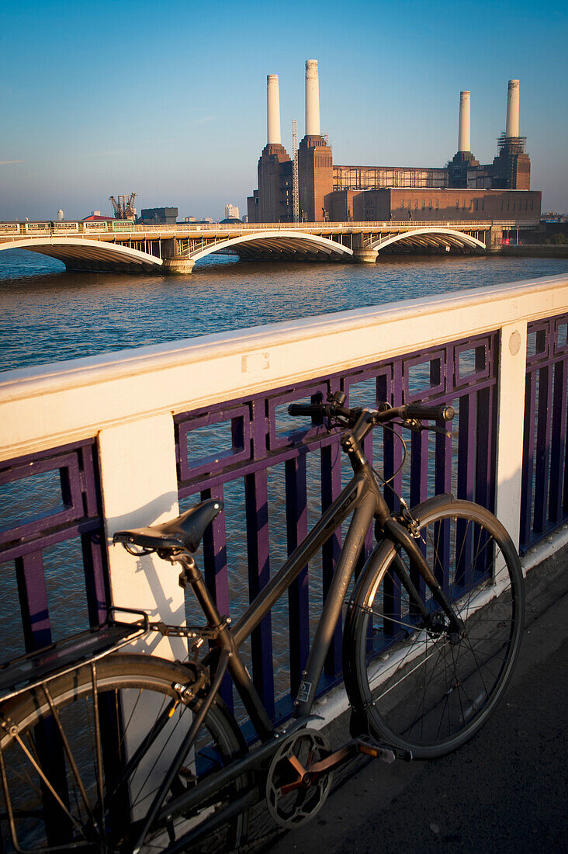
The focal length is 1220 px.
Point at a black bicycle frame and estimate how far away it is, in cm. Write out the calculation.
Position in the image: (257, 612)
Endpoints: (134, 851), (380, 492)
Apparent size = sqrt((380 - 134)^2 + (851 - 492)^2) = 435 px
Physical size ≈ 96.2 cm
Distance from the camera = focal length * physical size / apparent size = 1220 * 96.2 / 435 = 269.8 cm
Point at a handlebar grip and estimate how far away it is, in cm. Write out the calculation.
Position in the image: (431, 411)
Endpoints: (406, 411), (455, 413)
Apparent size = sqrt((455 - 406)^2 + (413 - 411)^2) = 49 px
Physical size ≈ 10.6 cm
Distance from the camera = focal length * physical size / apparent size = 1220 * 10.6 / 49 = 263.9 cm
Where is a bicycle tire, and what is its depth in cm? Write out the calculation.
Position in the image: (424, 654)
Endpoints: (400, 748), (475, 505)
Apparent size = sqrt((475 - 400)^2 + (748 - 505)^2) = 254 px
Physical size ≈ 69.8 cm
Distance from the camera = focal length * physical size / apparent size = 1220 * 69.8 / 254 = 335.3 cm
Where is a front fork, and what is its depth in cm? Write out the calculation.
Position in the image: (424, 571)
Endpoints: (386, 518), (457, 635)
Apparent size = sqrt((457 - 386)^2 + (635 - 518)^2) = 137 px
Physical size ≈ 32.8 cm
Distance from the camera = focal length * physical size / apparent size = 1220 * 32.8 / 137 = 292.1 cm
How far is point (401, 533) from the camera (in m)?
2.874
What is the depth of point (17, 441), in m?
2.348
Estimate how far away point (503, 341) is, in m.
3.654
